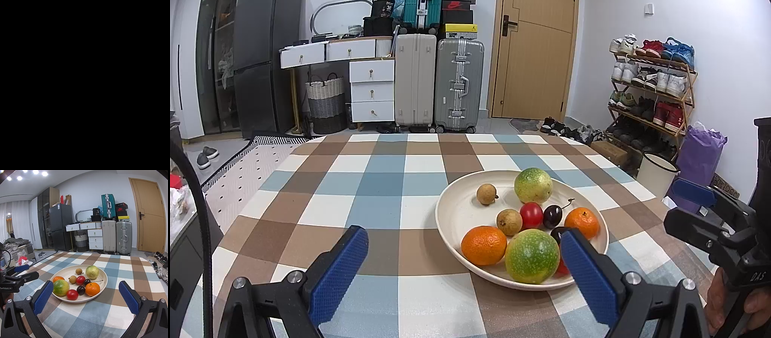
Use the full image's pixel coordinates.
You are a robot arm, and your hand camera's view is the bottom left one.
The point at (x=48, y=307) lies at roughly 19 centimeters from the camera.
The estimated distance from the point at (x=34, y=214) to the cream plate near (x=103, y=273) is 424 centimeters.
Out of the point at (x=61, y=205) and the cream plate near (x=103, y=273), the one further from the camera is the point at (x=61, y=205).
From the viewpoint of this photo, the point at (x=108, y=223) is 178 centimeters away.
